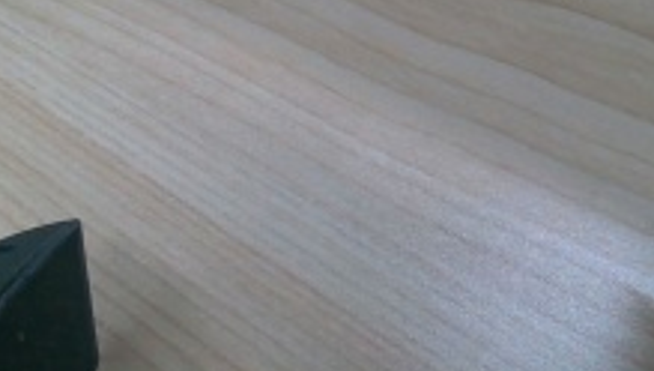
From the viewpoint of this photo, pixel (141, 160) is 15.0 centimeters away.
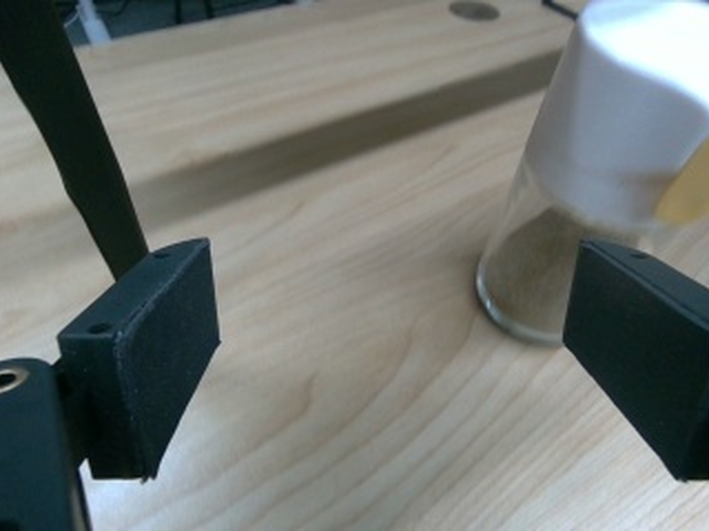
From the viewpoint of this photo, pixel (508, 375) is 21.4 centimeters away.
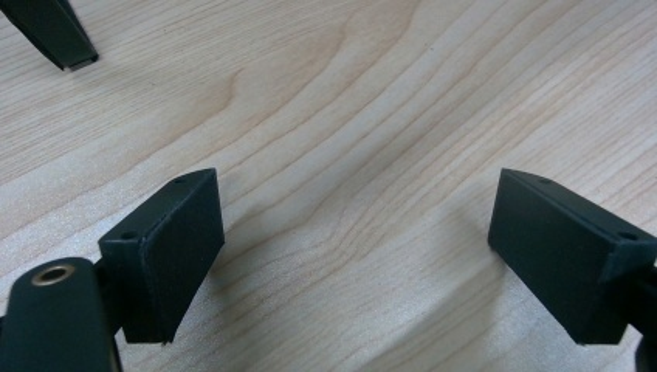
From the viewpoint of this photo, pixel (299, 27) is 15.5 centimeters away.
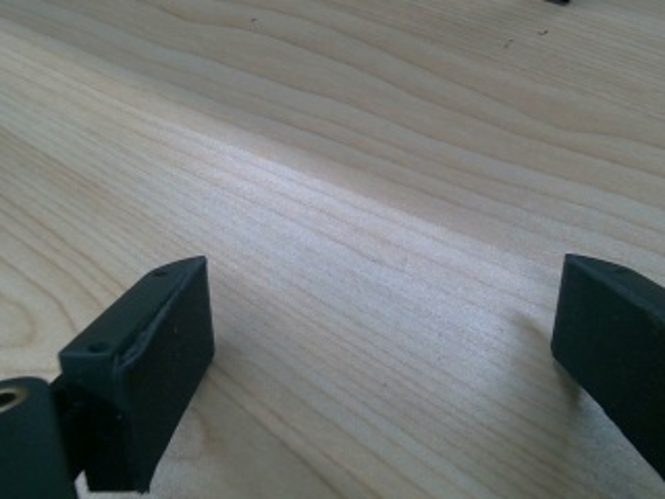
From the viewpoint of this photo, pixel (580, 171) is 16.1 centimeters away.
